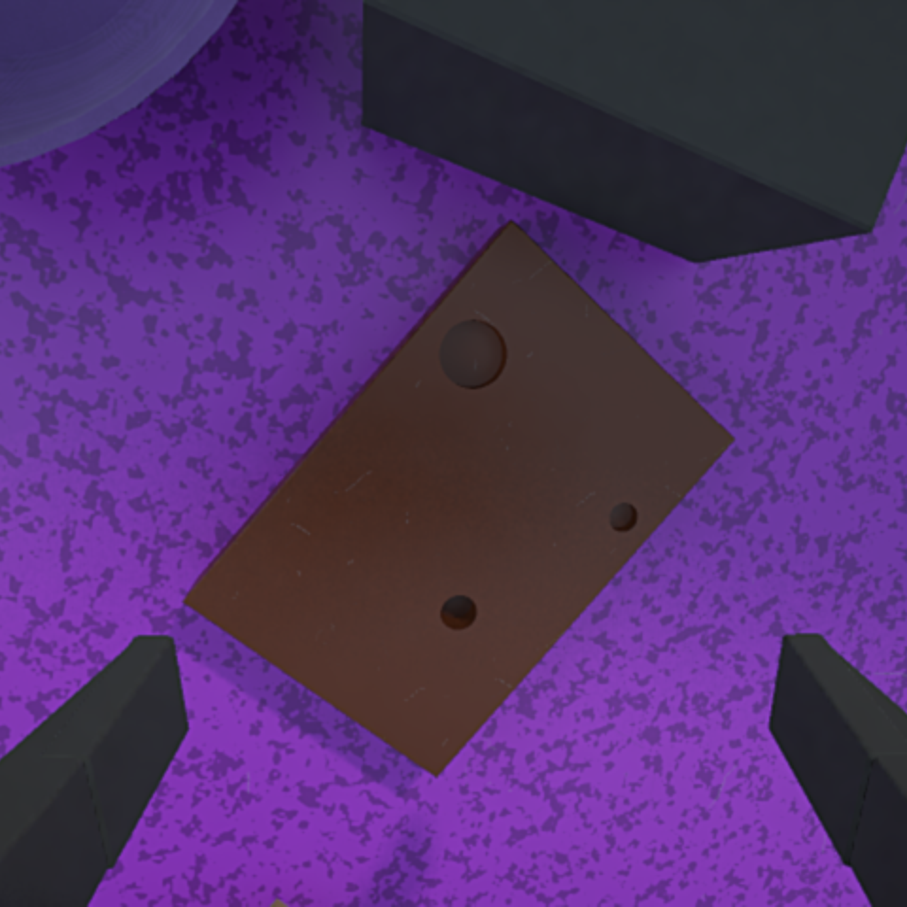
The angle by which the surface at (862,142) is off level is 0°.
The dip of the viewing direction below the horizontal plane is 77°.
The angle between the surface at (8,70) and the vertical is 38°.
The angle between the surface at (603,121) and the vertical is 1°.
